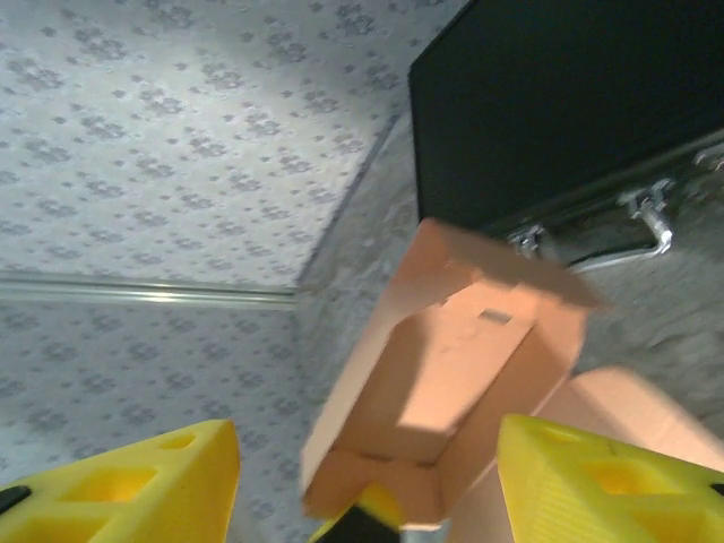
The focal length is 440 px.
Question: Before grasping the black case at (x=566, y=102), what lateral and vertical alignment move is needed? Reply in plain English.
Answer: 128 mm to the right and 51 mm up.

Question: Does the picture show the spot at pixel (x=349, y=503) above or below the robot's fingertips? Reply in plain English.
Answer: In the picture, the spot at pixel (x=349, y=503) is below the robot's fingertips.

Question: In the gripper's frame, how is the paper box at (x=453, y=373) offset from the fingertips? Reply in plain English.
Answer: Move the gripper 56 mm to the right, 105 mm down and 155 mm forward.

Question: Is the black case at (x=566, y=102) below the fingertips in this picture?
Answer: No.

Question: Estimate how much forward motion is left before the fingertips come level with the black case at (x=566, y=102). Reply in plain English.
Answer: 226 mm forward.

